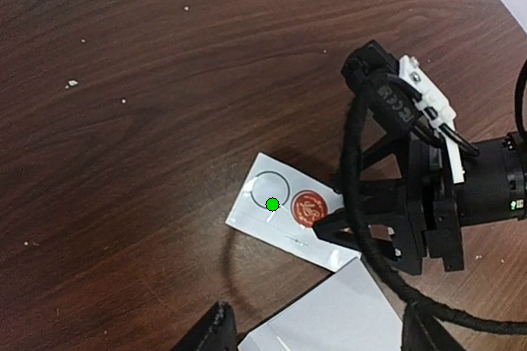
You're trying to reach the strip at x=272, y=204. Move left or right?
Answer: Left
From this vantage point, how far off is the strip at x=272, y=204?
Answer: 271 millimeters
